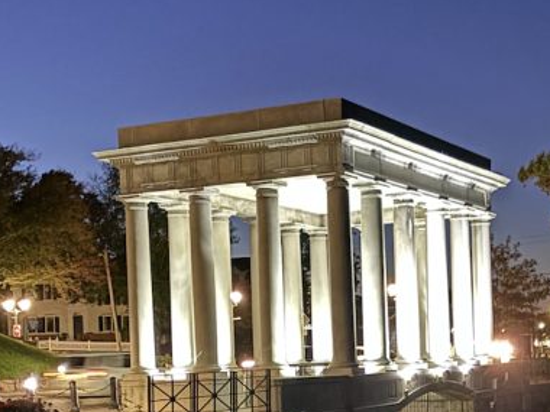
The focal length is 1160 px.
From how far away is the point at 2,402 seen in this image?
18.8 metres

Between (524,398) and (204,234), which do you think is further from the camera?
(524,398)

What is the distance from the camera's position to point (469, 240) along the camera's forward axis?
146ft

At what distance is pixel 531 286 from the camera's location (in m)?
67.5

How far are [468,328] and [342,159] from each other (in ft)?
46.7

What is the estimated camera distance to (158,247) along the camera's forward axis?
6657cm

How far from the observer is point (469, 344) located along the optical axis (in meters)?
44.6

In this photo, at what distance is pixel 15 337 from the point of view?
57.9 m

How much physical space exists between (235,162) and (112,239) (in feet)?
130

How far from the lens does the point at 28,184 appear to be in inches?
2570

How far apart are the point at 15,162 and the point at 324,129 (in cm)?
3609

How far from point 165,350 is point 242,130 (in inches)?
1796

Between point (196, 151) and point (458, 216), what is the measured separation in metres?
12.2

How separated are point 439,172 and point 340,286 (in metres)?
9.03

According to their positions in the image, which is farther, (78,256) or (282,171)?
(78,256)

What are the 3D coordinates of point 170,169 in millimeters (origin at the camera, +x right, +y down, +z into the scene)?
(-3246, -1118, 36293)

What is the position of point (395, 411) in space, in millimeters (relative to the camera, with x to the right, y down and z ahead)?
(3717, 6327, 35468)

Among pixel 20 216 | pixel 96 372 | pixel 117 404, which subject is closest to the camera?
pixel 117 404

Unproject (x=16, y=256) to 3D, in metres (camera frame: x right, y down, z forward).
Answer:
(-13.59, 2.68, 61.94)

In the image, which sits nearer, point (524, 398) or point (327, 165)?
point (327, 165)

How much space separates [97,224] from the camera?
73.0m

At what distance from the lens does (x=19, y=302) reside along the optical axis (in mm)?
57284

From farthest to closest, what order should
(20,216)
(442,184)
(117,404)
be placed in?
(20,216)
(442,184)
(117,404)
